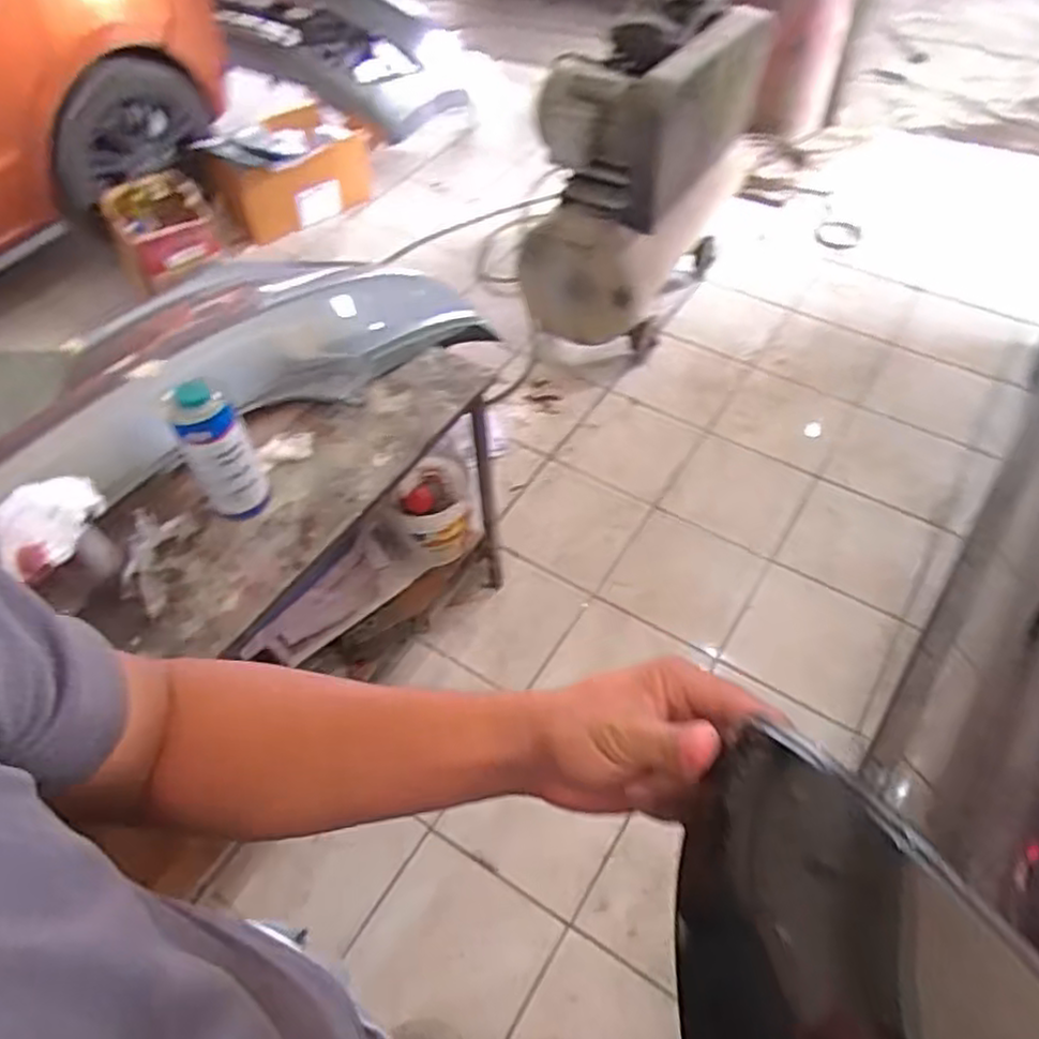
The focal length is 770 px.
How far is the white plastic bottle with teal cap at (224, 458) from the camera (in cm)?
108.7
